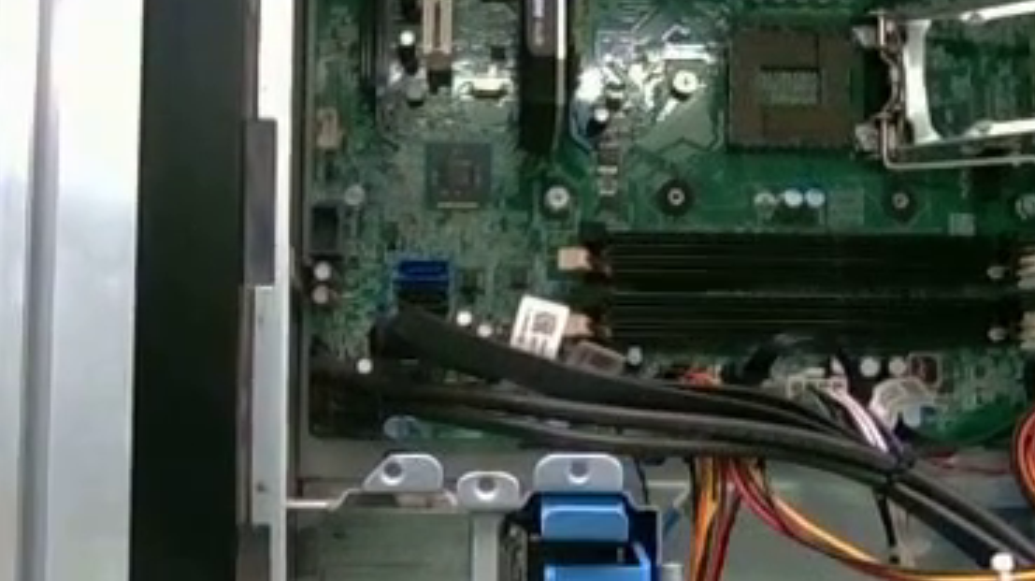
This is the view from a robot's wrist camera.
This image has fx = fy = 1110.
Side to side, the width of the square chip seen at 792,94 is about 4.1 cm.
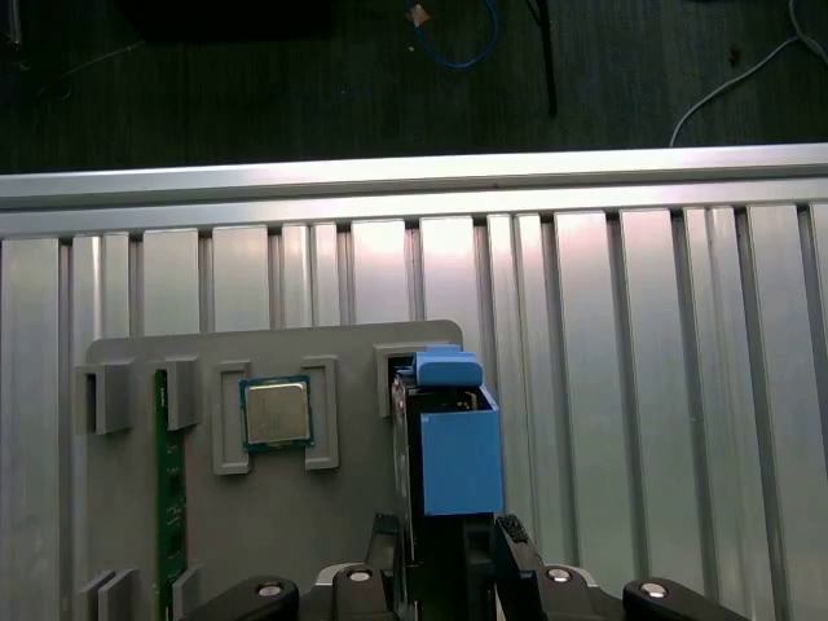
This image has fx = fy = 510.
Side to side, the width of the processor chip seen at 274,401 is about 3.4 cm.
